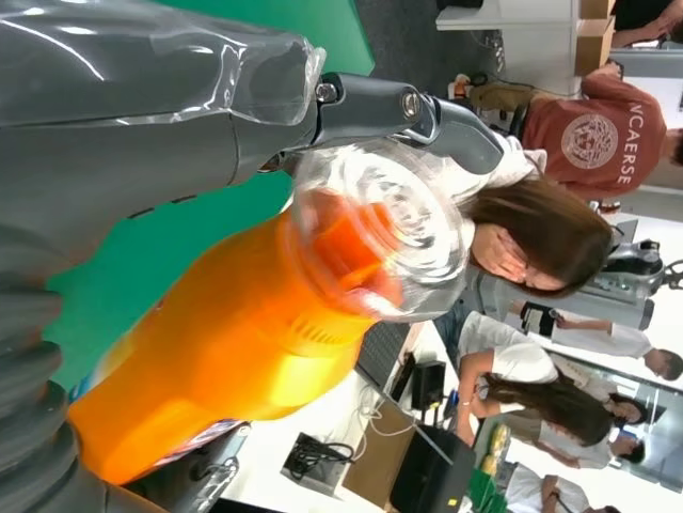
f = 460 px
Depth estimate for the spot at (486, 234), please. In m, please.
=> The spot at (486, 234) sits about 0.987 metres away.
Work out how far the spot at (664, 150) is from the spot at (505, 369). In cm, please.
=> Looks like 119.7 centimetres.
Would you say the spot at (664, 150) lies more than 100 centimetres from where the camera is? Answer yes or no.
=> Yes
